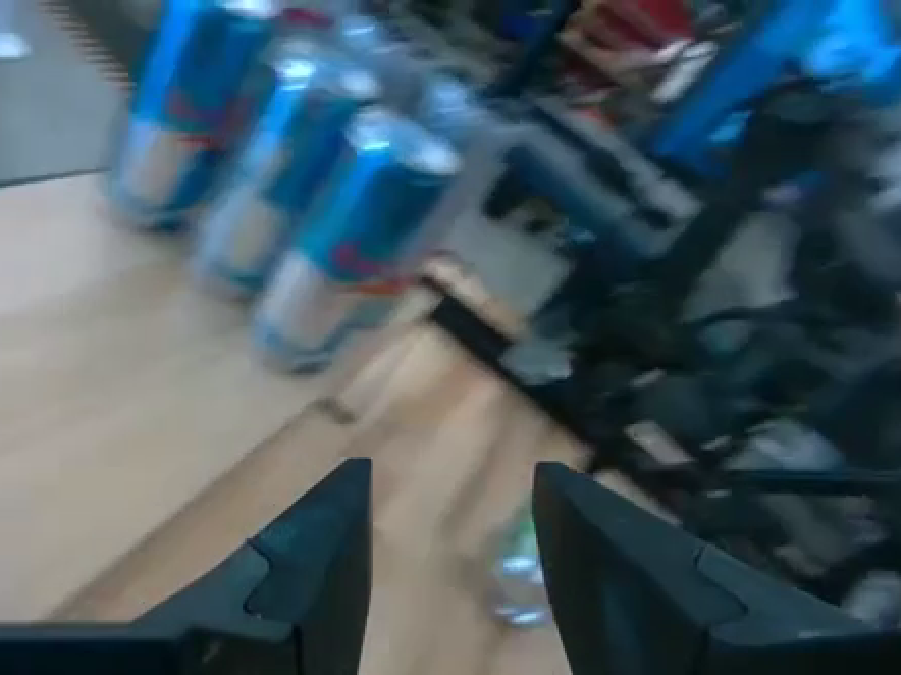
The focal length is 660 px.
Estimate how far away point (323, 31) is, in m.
0.361
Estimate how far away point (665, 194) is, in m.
1.216
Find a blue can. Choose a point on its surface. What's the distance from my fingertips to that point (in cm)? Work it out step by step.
Where the fingertips would meet: pixel (456, 489), depth ≈ 11.0 cm
Blue can: pixel (188, 92), depth ≈ 32.9 cm
Forward = object depth − fingertip depth = 32.9 − 11.0 = 21.9 cm
Right of the fingertips ≈ -11.3 cm
Down from the fingertips ≈ -15.9 cm
Total distance = √(forward² + right² + down²) = √(21.9² + (-11.3)² + (-15.9)²) = 29.3 cm
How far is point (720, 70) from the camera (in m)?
0.877
